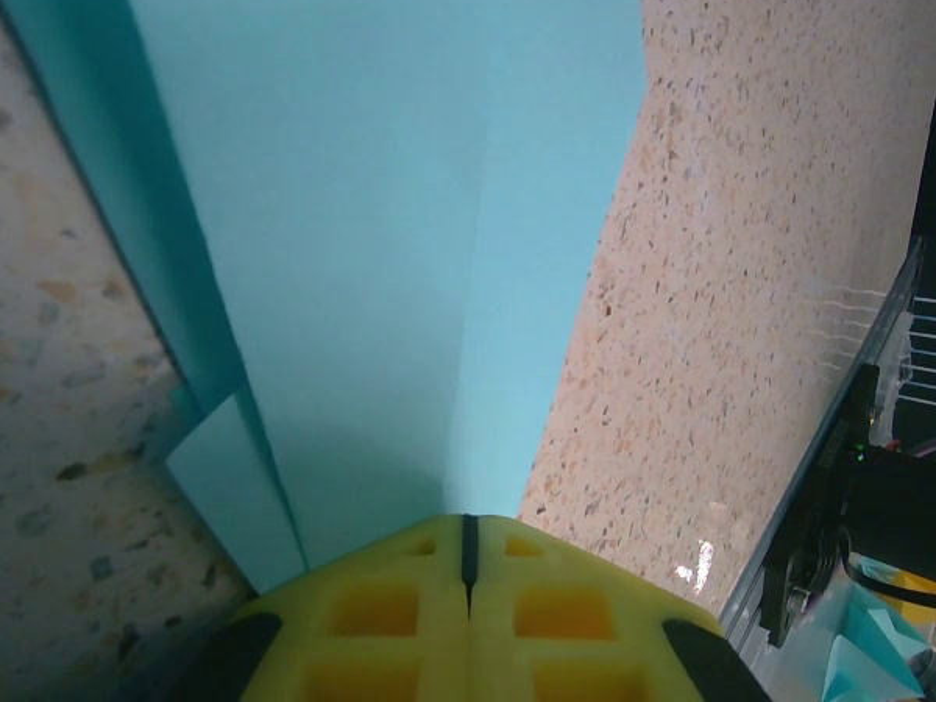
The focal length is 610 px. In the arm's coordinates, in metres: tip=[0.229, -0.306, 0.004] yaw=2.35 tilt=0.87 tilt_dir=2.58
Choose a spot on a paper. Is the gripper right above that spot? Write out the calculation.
Paper: pixel (401, 234)
Going straight down, the gripper lands at: (449, 538)
Gap right in the image ≈ -0.007 m
Gap up in the image ≈ 0.048 m
Image right, in the arm's axes = (cos(yaw), sin(yaw)) = (cos(2.35), sin(2.35)) = (-0.703, 0.711)
Image up, in the arm's axes = (-sin(yaw), cos(yaw)) = (-0.711, -0.703)
Move = gap right × image right + gap up × image up = -0.007 × (-0.703, 0.711) + 0.048 × (-0.711, -0.703) = (-0.029, -0.039) m
New position = tip + move = (0.229, -0.306) + (-0.029, -0.039) = (0.200, -0.345) m
Length of the move = √((-0.029)² + (-0.039)²) = 0.049 m
Lined up (within 0.02 m)? 0.049 ≥ 0.02, so no
